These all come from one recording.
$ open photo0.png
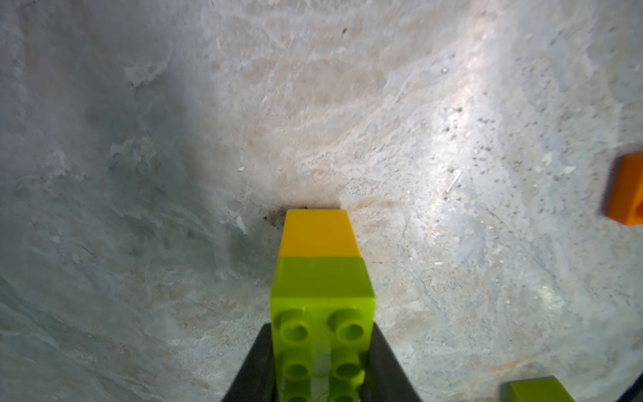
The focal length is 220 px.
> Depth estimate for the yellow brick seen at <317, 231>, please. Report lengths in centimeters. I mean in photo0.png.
10
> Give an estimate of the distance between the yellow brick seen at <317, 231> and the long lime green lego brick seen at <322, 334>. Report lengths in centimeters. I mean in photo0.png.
4
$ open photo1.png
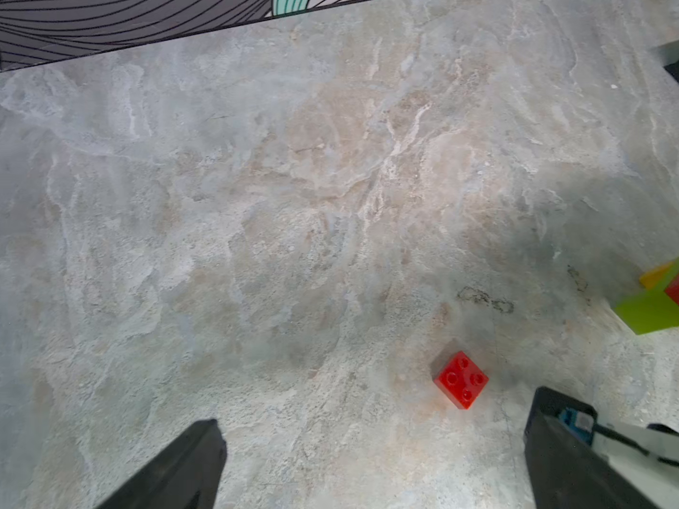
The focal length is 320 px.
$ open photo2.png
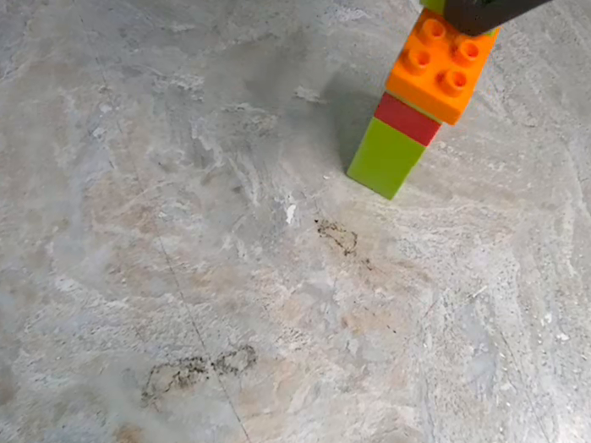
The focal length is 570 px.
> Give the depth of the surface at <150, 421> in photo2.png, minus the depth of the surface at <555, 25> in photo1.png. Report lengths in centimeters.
-17
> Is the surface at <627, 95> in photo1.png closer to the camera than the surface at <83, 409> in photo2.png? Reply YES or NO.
NO.
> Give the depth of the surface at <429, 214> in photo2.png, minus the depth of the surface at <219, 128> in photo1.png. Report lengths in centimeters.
-5
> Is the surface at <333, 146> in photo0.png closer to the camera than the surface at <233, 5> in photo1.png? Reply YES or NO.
YES.
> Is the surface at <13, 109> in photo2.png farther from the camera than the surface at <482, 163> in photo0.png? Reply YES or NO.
YES.
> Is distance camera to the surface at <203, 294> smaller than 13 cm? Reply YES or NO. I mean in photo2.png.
NO.
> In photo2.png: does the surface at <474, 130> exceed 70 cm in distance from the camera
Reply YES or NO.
NO.
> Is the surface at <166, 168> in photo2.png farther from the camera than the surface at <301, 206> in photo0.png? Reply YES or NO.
YES.
